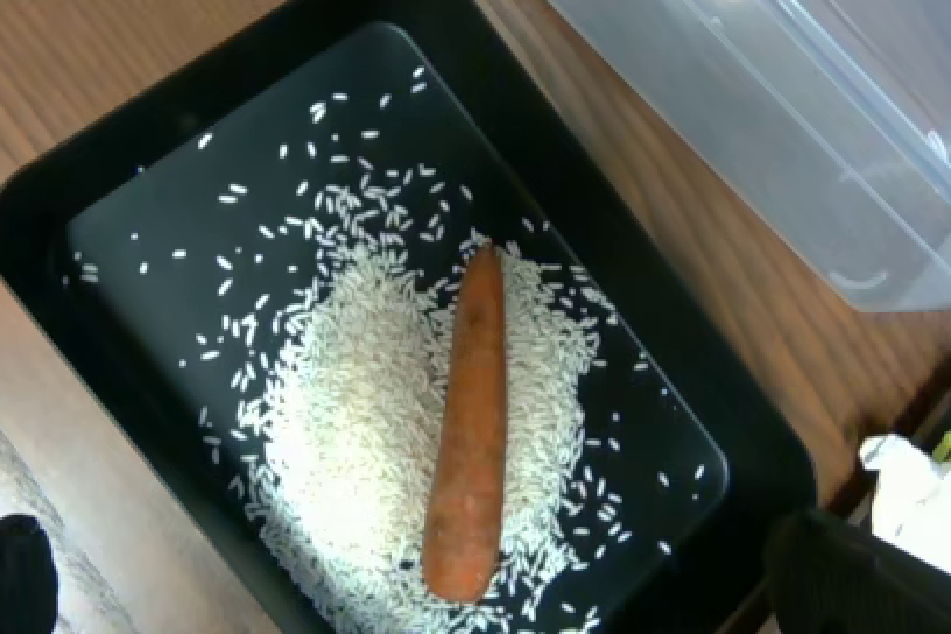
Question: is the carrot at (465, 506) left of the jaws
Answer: no

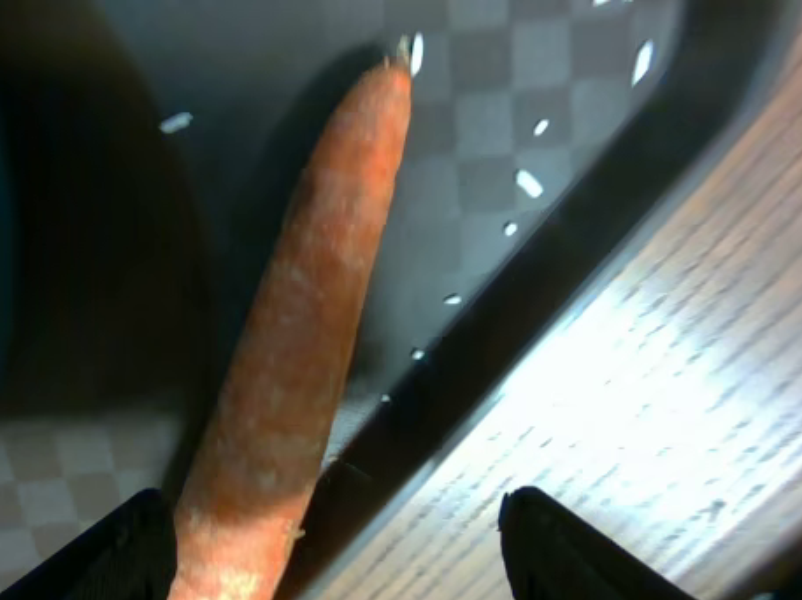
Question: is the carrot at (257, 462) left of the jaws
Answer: yes

